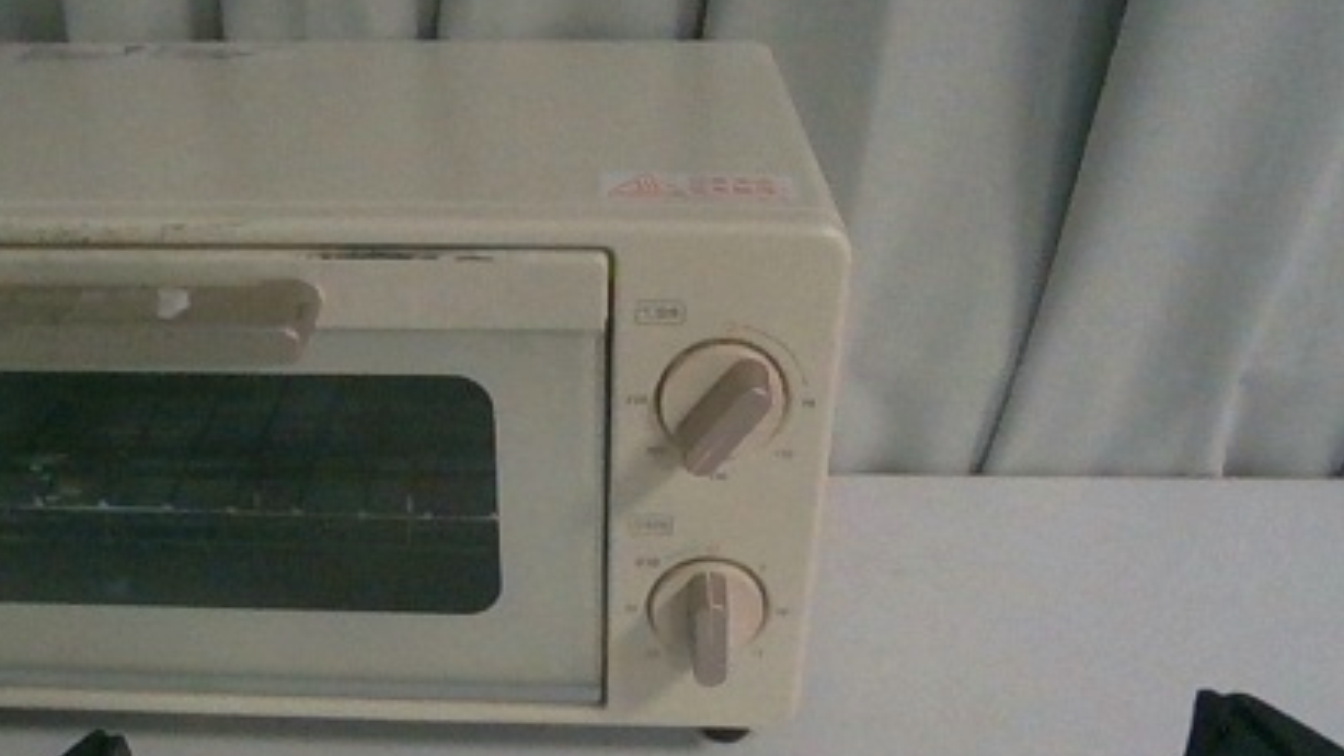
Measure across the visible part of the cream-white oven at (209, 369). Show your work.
Real size ≈ 24.6 cm
Opposite edges: (199, 712), (219, 48)
Size in pixels = √((219 - 199)² + (712 - 48)²) = 664 px
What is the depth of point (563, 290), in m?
0.354
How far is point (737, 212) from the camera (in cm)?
35.1
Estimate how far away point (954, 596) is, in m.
0.547
